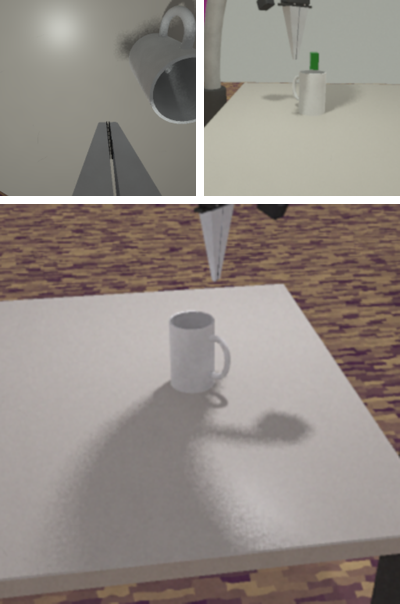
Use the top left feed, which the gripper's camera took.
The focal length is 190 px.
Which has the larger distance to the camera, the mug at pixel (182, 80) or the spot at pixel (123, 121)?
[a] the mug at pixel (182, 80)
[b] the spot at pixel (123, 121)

b

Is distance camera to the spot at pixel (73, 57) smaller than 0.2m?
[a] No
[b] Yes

a

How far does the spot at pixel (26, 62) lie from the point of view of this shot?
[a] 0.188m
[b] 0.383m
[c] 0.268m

c

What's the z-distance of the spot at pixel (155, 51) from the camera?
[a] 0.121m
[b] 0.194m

b

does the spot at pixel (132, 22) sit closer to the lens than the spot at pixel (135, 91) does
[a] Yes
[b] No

a

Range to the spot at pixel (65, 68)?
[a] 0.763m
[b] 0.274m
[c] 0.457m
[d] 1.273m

b

